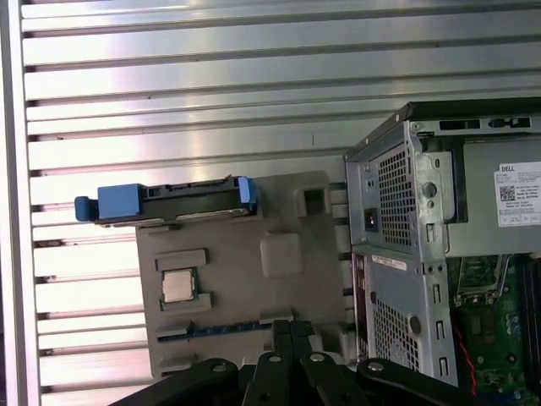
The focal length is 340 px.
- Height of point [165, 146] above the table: 0.0cm
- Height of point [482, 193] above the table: 16.0cm
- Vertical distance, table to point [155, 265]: 2.0cm
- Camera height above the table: 37.9cm
